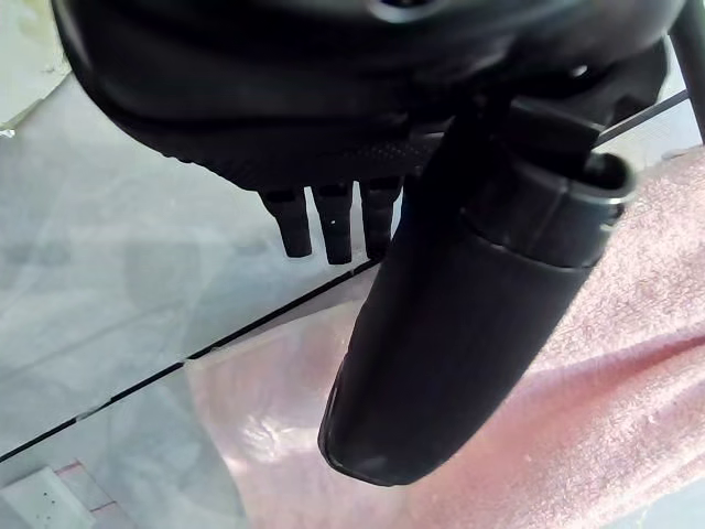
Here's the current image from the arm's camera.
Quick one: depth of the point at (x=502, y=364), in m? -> 0.061 metres
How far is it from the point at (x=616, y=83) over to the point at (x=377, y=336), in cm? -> 5.6 centimetres
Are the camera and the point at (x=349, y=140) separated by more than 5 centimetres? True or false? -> true
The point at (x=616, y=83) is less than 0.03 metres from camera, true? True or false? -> false
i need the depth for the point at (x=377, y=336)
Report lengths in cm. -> 6.7 centimetres
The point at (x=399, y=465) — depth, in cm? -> 7.5 centimetres
